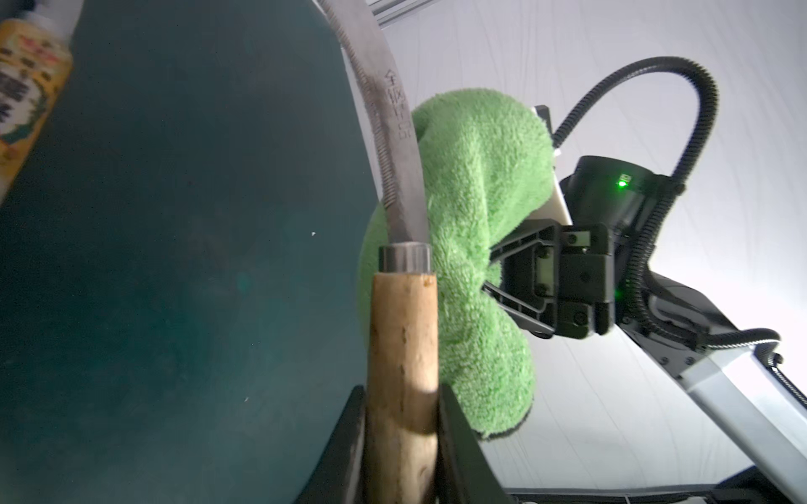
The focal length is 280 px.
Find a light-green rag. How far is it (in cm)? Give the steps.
Pixel: (483, 139)
Edge pixels: (478, 89), (513, 427)
Size in the image = √((513 - 478)² + (427 - 89)²) = 340 px
Physical size ≈ 14.9 cm
Depth = focal length · physical size / size in the image = 280 · 14.9 / 340 = 12.3 cm
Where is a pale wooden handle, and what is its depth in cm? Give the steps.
Pixel: (402, 359)
Edge pixels: (367, 388), (437, 390)
Size in the image = √((437 - 367)² + (390 - 388)²) = 70 px
Physical size ≈ 1.7 cm
Depth = focal length · physical size / size in the image = 280 · 1.7 / 70 = 6.8 cm
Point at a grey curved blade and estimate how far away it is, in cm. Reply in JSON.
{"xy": [354, 25], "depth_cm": 7.8}
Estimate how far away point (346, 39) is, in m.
0.08
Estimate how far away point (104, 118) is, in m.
0.14
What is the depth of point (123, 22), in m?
0.16
